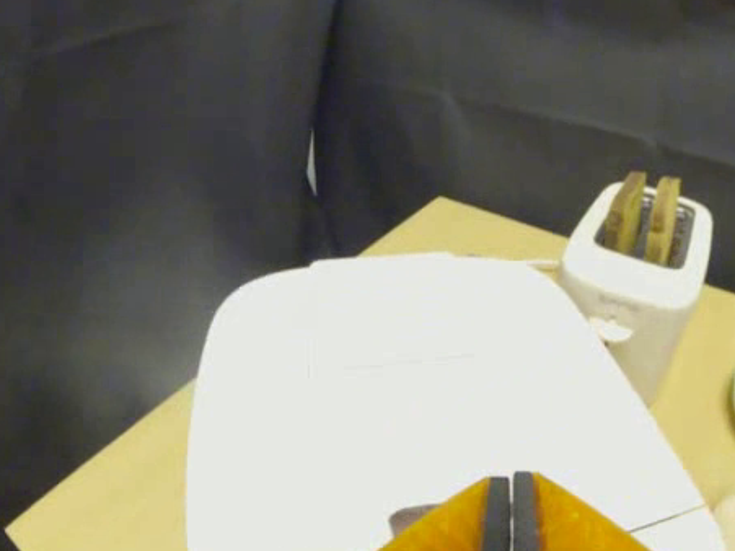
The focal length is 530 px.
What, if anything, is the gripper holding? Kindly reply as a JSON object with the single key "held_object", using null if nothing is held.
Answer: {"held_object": null}
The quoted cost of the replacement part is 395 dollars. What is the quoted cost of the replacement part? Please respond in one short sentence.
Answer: The quoted cost is 395 dollars.
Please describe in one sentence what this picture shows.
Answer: A large, rounded white appliance and a white toaster holding two slices stand on a light wooden surface before a dark fabric backdrop, with orange gripper fingers visible at the bottom edge.
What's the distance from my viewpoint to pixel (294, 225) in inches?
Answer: 43.0 inches or so.
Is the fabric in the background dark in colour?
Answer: Yes, it is dark.
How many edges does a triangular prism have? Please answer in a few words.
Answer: Nine edges.
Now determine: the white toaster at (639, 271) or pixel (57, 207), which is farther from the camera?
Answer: Pixel (57, 207), by depth.
